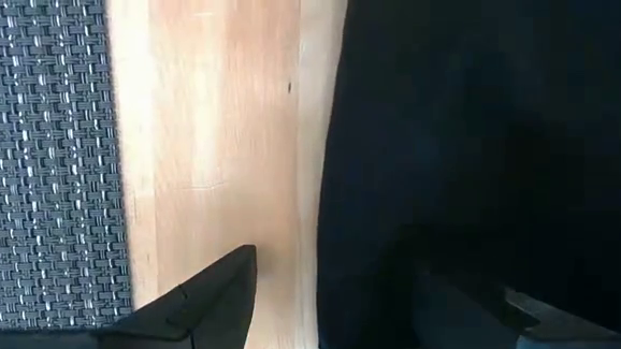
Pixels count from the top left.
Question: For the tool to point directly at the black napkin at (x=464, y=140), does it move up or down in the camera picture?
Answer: up

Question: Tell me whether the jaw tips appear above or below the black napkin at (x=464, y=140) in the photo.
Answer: below

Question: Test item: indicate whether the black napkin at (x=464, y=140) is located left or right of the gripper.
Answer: right

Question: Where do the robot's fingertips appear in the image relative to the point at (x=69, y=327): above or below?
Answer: above

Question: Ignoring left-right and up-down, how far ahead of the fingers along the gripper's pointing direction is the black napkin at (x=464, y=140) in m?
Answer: around 0.006 metres

